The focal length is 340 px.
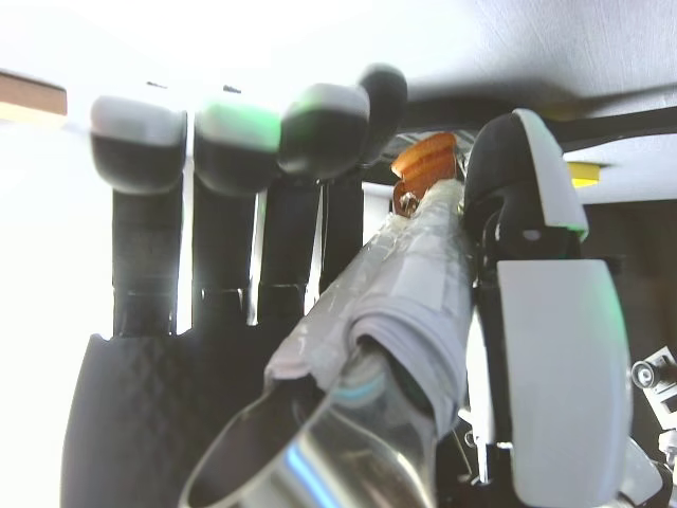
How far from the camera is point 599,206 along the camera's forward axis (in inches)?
20.22

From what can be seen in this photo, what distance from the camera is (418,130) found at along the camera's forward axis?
174 millimetres

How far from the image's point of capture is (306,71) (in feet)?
0.50
